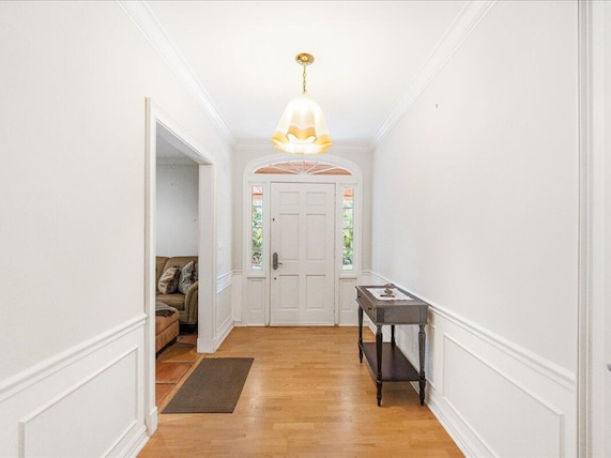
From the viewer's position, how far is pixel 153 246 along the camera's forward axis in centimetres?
223

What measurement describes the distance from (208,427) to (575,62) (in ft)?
9.72

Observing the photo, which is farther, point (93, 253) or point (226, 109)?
point (226, 109)

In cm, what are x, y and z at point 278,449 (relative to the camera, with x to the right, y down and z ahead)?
(-17, 144, 212)

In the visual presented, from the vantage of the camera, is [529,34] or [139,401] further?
[139,401]

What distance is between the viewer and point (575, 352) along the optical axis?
122 centimetres

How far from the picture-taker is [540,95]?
1411 mm

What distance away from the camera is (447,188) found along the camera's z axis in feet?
7.72

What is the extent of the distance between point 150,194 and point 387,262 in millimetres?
2846

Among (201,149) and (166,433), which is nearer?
(166,433)

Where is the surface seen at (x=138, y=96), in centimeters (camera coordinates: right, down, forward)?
(-105, -83, 208)

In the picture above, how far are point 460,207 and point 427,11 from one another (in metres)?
1.24

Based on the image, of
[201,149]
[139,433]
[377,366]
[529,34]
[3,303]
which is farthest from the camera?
[201,149]

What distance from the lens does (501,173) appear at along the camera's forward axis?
1.70m

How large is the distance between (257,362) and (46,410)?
2410 millimetres

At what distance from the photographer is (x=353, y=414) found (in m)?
2.53

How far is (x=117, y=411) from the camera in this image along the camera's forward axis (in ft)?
6.20

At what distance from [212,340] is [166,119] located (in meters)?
2.61

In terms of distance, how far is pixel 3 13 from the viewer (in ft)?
3.82

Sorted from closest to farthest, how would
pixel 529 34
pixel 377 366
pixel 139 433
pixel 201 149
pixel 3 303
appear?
pixel 3 303, pixel 529 34, pixel 139 433, pixel 377 366, pixel 201 149

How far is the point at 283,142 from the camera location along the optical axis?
257cm

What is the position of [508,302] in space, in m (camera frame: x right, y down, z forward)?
(1.04, 0.37, 1.62)

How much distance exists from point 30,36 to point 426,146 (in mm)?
2588
